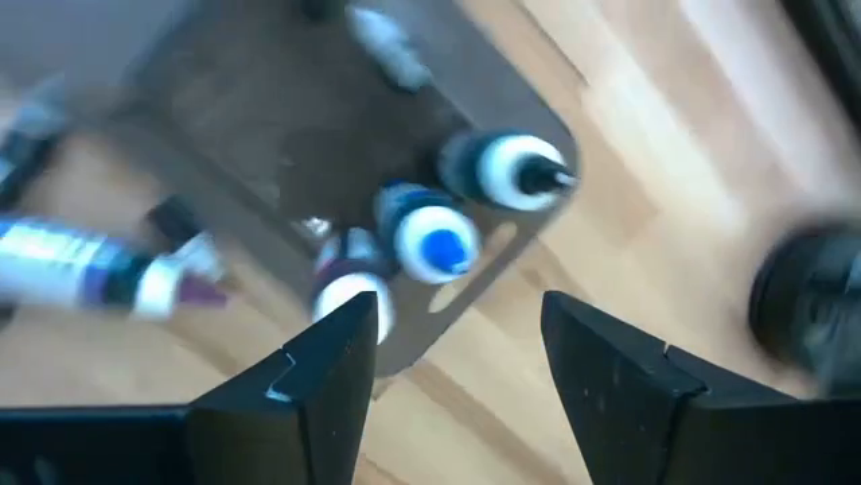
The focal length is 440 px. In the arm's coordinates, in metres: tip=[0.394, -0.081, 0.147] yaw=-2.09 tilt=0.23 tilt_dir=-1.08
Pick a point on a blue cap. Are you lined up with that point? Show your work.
Blue cap: pixel (433, 244)
Going straight down, the gripper lands at: (434, 259)
Gap right in the picture ~ 0.000 m
Gap up in the picture ~ 0.006 m
Picture right, in the arm's axes = (cos(yaw), sin(yaw)) = (cos(-2.09), sin(-2.09)) = (-0.496, -0.868)
Picture up, in the arm's axes = (-sin(yaw), cos(yaw)) = (0.868, -0.496)
Move = gap right * picture right + gap up * picture up = 0.000 * (-0.496, -0.868) + 0.006 * (0.868, -0.496) = (0.005, -0.003) m
Goal = tip + move = (0.394, -0.081) + (0.005, -0.003) = (0.399, -0.084) m
Distance to move = sqrt(0.005**2 + (-0.003)**2) = 0.006 m
Lined up (within 0.02 m)? 0.006 < 0.02, so yes
